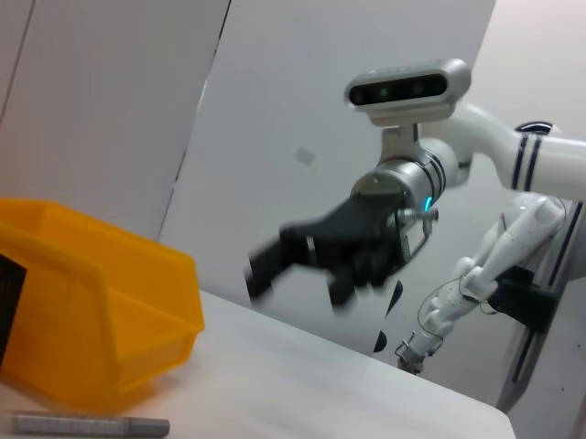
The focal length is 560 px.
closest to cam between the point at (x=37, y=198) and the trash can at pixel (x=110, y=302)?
The trash can at pixel (x=110, y=302).
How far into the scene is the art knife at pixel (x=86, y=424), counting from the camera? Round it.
41cm.
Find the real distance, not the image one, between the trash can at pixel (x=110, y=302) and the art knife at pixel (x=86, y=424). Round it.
9cm.
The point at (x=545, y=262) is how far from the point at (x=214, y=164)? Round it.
149cm.
